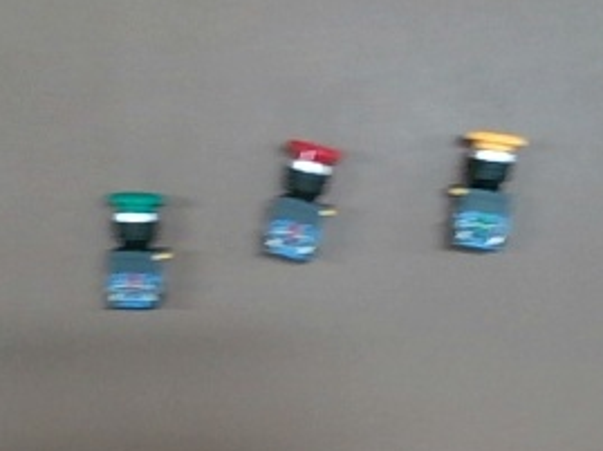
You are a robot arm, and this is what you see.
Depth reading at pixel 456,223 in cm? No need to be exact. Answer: 59
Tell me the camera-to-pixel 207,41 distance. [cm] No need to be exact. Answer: 61
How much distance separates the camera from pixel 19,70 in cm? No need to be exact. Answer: 61
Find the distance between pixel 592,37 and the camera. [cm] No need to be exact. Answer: 60
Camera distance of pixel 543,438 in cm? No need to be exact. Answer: 62
